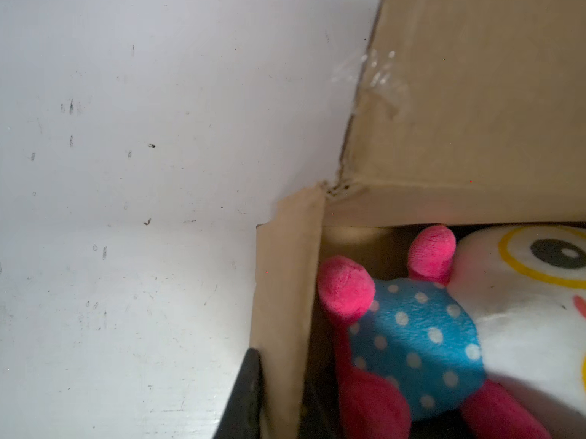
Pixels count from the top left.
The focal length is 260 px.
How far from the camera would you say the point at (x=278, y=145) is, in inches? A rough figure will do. Roughly 11 in from the viewpoint.
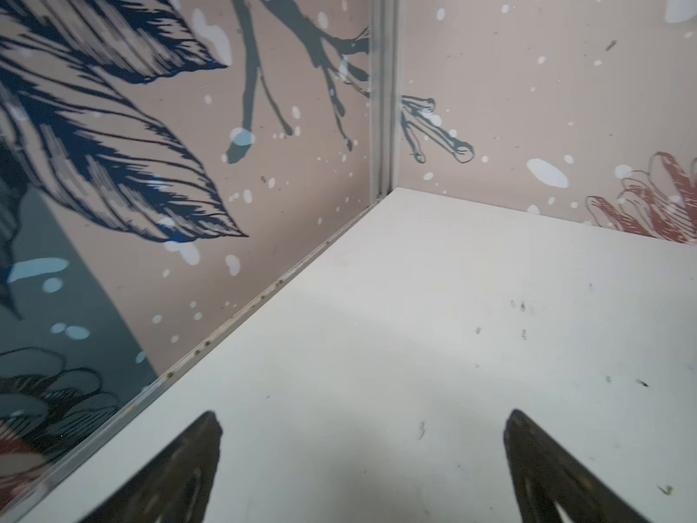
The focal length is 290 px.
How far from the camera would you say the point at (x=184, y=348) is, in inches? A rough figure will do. Roughly 13 in from the viewpoint.
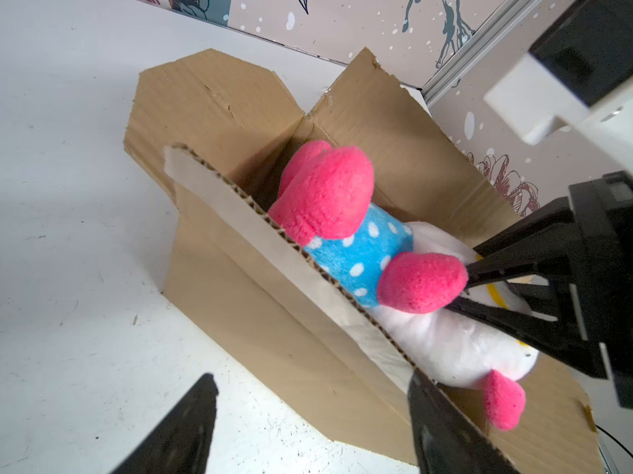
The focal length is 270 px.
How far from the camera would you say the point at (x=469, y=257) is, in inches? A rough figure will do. Roughly 6 in from the viewpoint.
